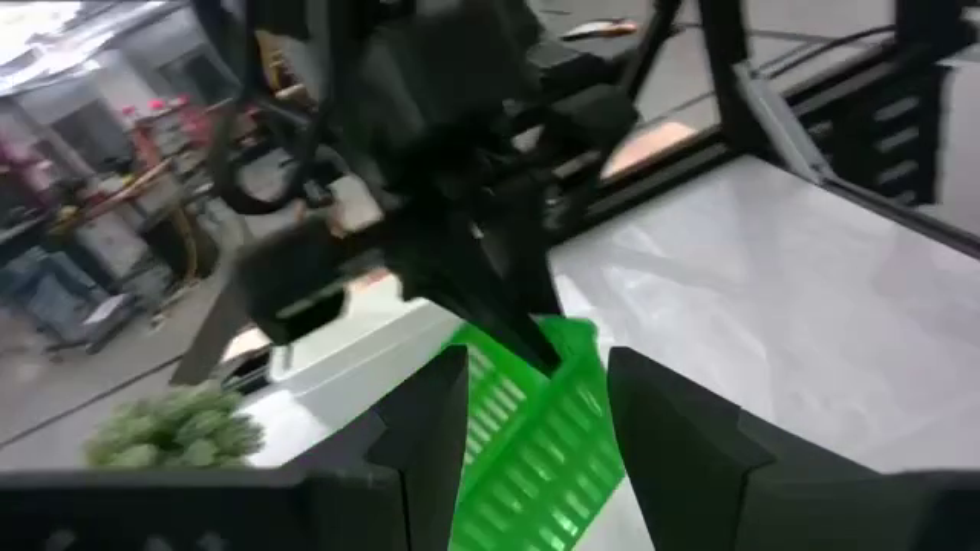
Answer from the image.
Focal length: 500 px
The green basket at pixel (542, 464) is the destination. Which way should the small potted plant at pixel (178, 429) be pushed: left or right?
right
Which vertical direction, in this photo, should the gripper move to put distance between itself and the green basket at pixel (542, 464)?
up
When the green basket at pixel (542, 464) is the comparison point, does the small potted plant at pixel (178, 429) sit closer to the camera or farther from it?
farther
